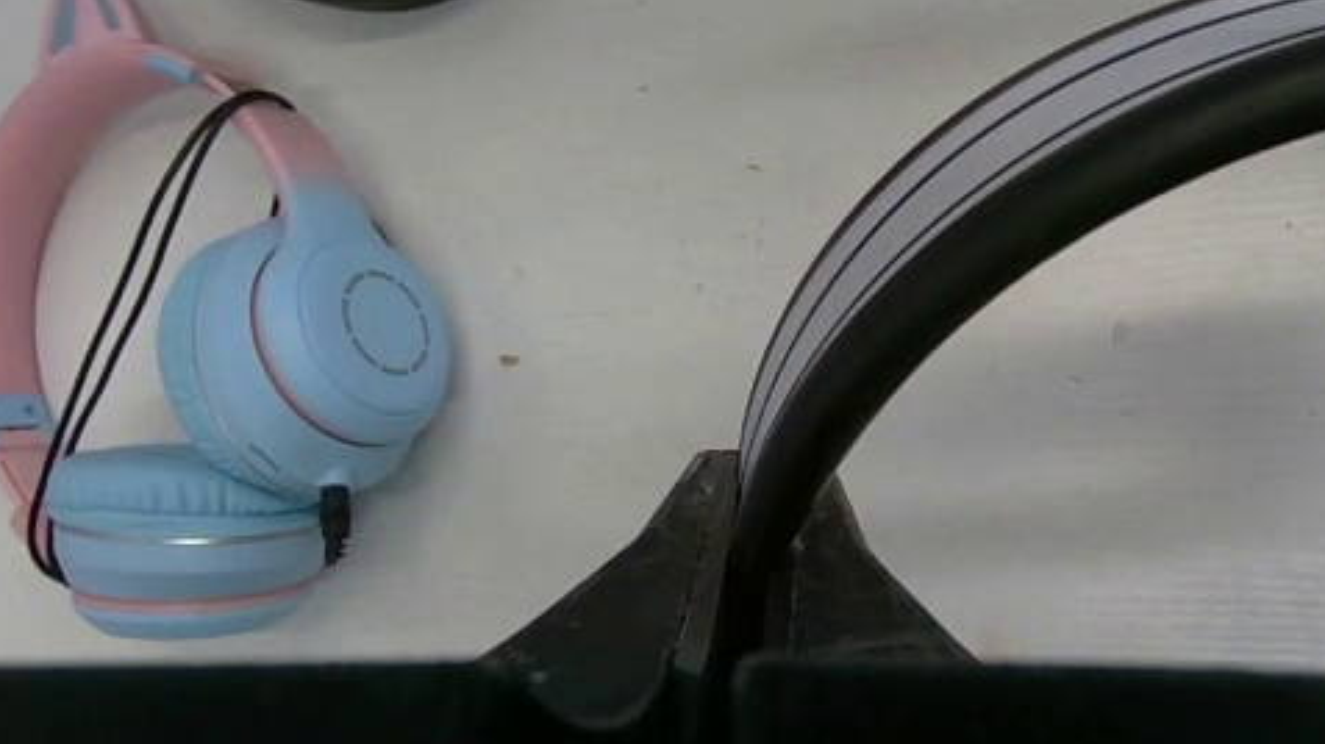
If the camera had to face the headband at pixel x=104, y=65 squarely, which way would it rotate, right or left?
Options: left | right
left
Looking through the camera, which side of the headphones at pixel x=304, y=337 does the headband not sit on, right or left?
Options: left | right
right
